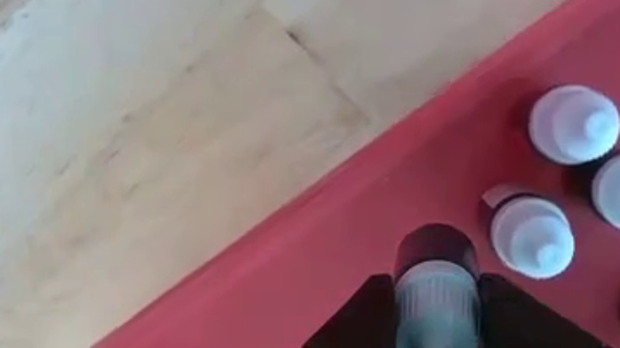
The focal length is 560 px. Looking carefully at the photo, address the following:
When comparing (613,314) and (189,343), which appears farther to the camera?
(189,343)

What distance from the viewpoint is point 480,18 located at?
0.152m

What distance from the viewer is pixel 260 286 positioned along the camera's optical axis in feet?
0.558

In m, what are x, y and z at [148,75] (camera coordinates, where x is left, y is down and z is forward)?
(0.045, -0.027, 0.169)

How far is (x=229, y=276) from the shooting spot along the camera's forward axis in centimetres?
17.1

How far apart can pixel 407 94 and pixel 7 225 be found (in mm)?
125

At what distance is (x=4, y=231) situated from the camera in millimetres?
181

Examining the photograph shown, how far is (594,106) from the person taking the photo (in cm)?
10.7

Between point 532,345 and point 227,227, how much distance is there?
111 mm

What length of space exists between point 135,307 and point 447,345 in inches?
4.56

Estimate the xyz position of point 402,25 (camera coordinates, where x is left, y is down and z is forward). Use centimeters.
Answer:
(-2.6, -4.1, 15.6)

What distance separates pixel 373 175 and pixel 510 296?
0.244 ft

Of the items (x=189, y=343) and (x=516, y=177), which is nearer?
(x=516, y=177)

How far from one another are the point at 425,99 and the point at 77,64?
99 millimetres

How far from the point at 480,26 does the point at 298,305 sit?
96 mm

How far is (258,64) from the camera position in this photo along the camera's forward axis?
163mm

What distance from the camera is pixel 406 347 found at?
0.094 metres

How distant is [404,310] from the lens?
9.7 centimetres

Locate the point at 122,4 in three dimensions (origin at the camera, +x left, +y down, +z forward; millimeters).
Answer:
(51, -47, 168)

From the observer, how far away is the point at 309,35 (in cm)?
16.0

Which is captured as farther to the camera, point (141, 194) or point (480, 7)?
point (141, 194)
